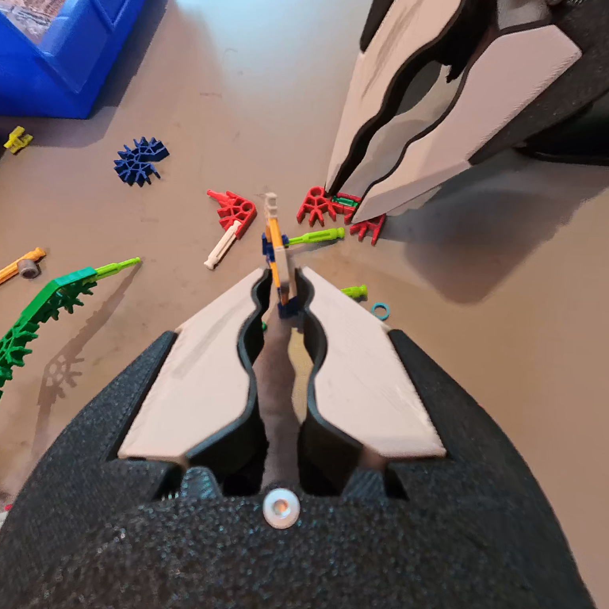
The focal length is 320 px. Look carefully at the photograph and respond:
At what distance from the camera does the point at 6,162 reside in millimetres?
231

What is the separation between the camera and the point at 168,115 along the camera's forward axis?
232mm

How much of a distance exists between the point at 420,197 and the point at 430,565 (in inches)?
7.15

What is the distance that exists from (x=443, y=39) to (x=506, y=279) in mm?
112

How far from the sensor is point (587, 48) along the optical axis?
102 millimetres

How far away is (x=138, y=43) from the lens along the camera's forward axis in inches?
10.29

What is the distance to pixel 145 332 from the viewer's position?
177 millimetres

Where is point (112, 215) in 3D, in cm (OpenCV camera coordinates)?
(-12.8, -5.9, 20.6)

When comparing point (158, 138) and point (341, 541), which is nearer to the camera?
point (341, 541)

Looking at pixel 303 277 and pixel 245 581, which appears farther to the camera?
pixel 303 277

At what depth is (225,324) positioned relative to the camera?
9.6cm

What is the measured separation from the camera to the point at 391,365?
85 millimetres

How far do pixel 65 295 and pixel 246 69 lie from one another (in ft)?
0.679

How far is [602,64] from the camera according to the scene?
0.333 feet

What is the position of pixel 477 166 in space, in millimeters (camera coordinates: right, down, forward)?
(101, -81, 194)

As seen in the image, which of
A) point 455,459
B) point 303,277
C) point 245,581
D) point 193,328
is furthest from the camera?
point 303,277

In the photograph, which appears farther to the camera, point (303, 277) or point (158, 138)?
point (158, 138)

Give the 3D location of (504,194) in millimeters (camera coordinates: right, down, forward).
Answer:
(112, -62, 186)

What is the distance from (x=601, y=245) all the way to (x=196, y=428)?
8.32 inches

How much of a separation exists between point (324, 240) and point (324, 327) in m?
0.094

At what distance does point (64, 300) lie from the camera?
0.158 meters

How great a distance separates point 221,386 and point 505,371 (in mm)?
140

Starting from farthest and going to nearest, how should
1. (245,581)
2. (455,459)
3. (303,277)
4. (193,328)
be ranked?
(303,277) > (193,328) > (455,459) > (245,581)
